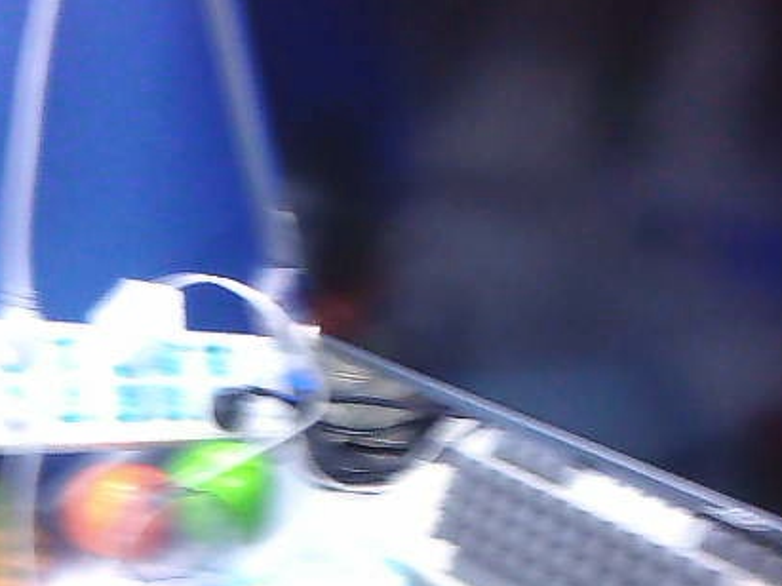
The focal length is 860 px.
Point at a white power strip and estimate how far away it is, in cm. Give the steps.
Location: (23, 381)
Endpoints: (110, 326), (110, 446)
Size in the image = 446 - 326 = 120 px
Actual size ≈ 9.6 cm
Distance from the camera = focal length × actual size / size in the image = 860 × 9.6 / 120 = 68.8 cm
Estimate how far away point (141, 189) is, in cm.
71.0
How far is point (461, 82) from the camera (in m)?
0.393
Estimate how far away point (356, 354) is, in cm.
58.9
